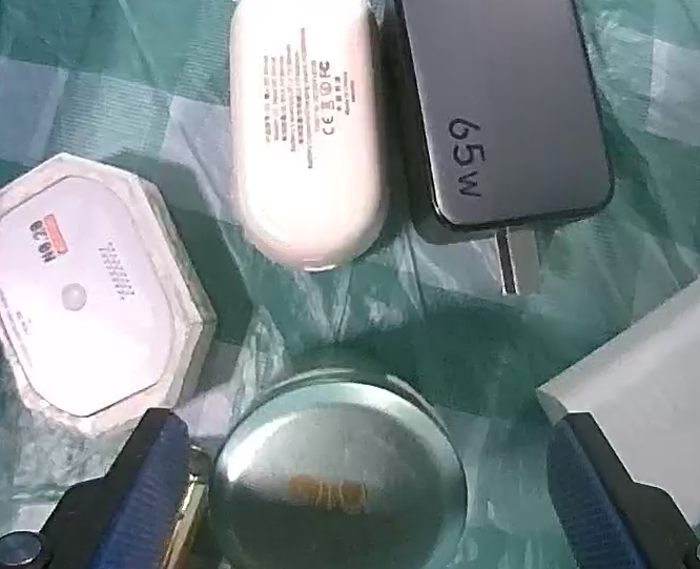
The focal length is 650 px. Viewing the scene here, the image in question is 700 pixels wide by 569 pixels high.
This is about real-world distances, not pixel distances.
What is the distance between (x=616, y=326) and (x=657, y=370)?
2.9 centimetres

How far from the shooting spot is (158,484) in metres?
0.101

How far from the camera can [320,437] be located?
0.101m

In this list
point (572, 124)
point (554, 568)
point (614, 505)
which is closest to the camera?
point (614, 505)

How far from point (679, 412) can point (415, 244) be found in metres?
0.077

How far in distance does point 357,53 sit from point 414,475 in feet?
0.298

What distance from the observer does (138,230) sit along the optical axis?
143 mm

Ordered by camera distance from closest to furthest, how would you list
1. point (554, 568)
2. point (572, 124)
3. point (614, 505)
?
point (614, 505)
point (572, 124)
point (554, 568)

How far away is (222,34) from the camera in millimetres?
164

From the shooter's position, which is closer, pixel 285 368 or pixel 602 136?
pixel 602 136

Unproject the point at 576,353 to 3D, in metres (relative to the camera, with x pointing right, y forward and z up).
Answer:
(0.059, 0.162, -0.019)

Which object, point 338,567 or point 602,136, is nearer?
point 338,567

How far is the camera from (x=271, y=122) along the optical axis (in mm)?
137

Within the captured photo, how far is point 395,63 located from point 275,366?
80 mm

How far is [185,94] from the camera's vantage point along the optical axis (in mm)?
164

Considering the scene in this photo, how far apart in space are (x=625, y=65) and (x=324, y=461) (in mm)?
136

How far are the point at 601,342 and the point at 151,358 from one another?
0.113 meters

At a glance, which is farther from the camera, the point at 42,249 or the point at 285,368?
the point at 285,368

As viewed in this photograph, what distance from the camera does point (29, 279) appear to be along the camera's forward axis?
142mm

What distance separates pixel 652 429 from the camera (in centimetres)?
13.3

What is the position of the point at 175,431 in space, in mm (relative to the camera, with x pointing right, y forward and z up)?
(-31, 111, -26)

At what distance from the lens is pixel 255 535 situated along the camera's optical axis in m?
0.100

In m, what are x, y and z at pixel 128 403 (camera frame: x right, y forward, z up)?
(-0.051, 0.142, -0.028)
